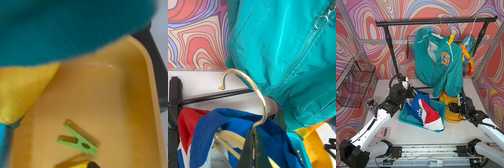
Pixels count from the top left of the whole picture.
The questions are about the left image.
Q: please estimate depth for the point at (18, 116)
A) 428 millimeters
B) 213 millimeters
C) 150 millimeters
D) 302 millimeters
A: C)
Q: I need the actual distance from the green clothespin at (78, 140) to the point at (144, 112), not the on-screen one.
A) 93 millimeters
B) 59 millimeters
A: A)
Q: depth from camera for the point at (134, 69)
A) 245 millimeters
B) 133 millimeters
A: A)
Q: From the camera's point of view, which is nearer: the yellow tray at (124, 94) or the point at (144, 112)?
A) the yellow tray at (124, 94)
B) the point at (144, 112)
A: B)
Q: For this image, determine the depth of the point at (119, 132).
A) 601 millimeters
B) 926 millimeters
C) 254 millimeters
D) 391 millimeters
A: C)
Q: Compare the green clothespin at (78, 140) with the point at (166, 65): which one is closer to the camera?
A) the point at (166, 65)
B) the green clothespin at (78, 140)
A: B)
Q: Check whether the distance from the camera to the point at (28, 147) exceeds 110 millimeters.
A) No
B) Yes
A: B)
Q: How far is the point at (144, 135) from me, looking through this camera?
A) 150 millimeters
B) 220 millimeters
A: B)
